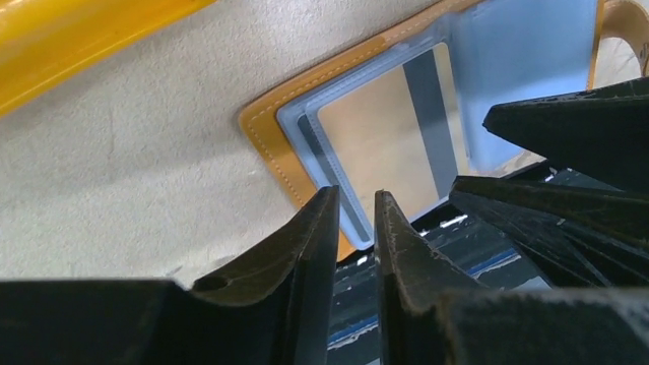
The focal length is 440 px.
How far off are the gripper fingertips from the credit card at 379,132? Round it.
That's about 3 cm.
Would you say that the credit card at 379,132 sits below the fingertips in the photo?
No.
